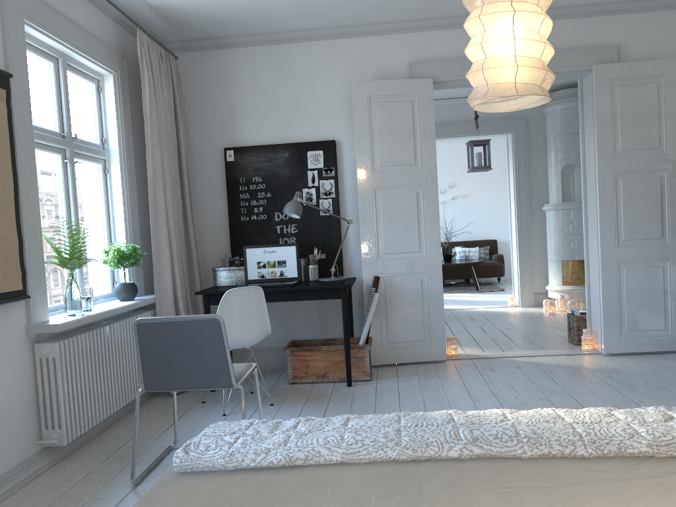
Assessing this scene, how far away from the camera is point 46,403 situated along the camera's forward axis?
9.98 ft

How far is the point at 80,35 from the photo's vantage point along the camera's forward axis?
368cm

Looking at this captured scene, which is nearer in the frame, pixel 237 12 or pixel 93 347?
pixel 93 347

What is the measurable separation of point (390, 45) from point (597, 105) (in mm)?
1739

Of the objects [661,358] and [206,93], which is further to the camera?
[206,93]

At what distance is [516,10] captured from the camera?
212cm

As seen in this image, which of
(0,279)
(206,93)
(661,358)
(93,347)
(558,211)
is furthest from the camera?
(558,211)

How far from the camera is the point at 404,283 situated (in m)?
4.84

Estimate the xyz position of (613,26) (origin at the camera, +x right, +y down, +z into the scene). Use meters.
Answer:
(2.22, -1.92, 4.71)

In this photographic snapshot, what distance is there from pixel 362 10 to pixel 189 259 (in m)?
2.38

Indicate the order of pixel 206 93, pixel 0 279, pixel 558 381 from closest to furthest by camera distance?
pixel 0 279 < pixel 558 381 < pixel 206 93

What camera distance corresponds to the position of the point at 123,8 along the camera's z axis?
4.15 meters

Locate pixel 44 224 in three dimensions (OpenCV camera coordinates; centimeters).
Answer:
(-172, -23, 343)

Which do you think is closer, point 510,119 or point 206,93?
point 206,93

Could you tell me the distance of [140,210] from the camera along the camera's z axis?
177 inches

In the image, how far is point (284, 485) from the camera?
1352 millimetres

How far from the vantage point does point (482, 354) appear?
506 cm

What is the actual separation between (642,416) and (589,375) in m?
2.86

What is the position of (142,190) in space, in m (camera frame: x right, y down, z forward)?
(-1.52, -0.57, 4.56)

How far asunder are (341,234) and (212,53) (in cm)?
189

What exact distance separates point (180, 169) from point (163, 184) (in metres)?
0.51

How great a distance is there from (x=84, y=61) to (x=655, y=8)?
170 inches

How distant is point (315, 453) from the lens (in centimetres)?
144
